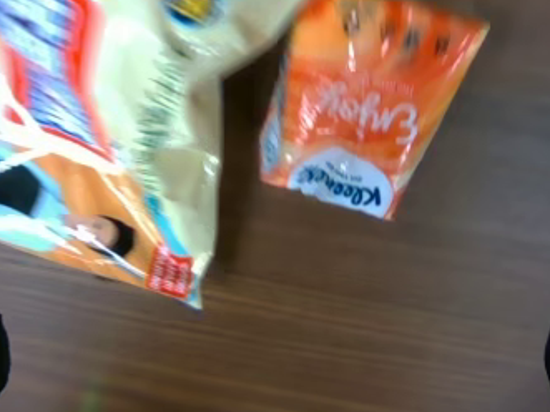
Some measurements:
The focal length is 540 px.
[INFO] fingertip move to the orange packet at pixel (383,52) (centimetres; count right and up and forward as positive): [+3.0, +2.8, +7.7]
